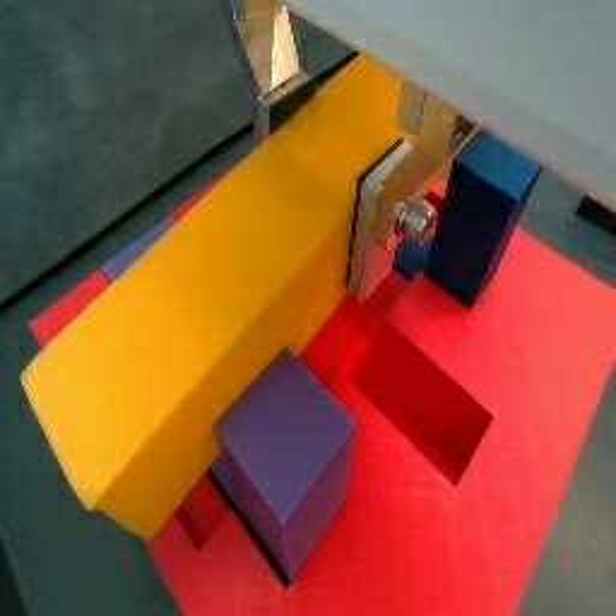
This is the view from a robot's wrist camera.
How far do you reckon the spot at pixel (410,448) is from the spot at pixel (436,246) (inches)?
3.2in
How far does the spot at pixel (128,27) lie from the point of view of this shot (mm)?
316mm
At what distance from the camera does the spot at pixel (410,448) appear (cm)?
16.4cm
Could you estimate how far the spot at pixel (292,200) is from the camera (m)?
0.114m
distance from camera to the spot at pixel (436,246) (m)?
0.197m
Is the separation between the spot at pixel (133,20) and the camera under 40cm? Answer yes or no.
Yes
